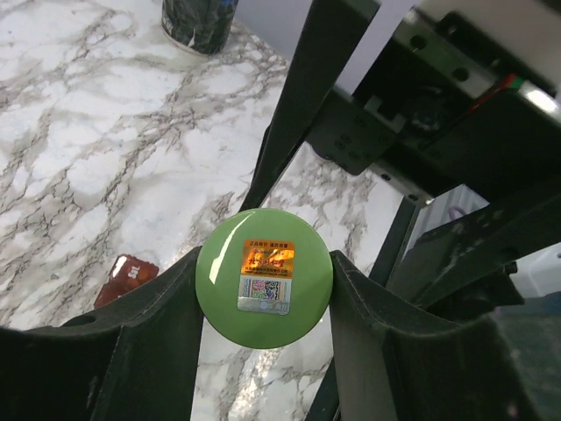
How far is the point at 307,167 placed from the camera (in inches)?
19.82

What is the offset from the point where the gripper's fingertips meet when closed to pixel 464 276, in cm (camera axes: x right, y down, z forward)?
(8.7, 0.9, 0.2)

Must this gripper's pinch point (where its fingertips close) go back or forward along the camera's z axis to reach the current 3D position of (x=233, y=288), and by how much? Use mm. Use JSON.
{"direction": "back", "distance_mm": 29}

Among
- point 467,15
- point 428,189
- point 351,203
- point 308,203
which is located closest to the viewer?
point 467,15

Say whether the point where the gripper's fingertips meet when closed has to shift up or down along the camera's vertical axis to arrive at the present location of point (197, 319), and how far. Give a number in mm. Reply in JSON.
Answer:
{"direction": "down", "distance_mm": 19}

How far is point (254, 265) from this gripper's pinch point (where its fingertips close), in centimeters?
2.8

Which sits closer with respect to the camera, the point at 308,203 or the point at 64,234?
the point at 64,234

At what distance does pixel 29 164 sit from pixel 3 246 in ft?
0.298

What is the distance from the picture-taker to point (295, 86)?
0.462 feet

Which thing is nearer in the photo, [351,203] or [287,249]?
[287,249]

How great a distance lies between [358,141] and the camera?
0.590 feet

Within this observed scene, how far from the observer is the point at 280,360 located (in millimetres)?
359

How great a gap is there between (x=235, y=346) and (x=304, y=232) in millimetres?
264

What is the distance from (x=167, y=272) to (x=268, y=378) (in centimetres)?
27.6

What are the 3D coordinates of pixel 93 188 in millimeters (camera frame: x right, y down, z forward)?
(-203, -28, 365)

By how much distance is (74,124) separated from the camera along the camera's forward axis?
0.390 metres

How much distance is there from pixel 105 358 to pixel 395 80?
147 millimetres

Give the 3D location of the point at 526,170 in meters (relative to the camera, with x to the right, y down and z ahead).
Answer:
(0.098, -0.018, 0.137)

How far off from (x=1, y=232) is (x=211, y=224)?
197mm

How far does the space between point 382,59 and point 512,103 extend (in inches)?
2.11

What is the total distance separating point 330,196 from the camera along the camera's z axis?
496 millimetres

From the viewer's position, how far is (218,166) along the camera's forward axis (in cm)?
44.3

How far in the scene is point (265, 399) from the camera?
33.6 centimetres

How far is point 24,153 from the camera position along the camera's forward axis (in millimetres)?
354

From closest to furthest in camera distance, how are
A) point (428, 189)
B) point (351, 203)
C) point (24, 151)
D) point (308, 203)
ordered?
1. point (428, 189)
2. point (24, 151)
3. point (308, 203)
4. point (351, 203)

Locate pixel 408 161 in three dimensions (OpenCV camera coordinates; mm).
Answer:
(70, -30, 191)

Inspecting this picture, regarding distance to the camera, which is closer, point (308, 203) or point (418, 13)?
point (418, 13)
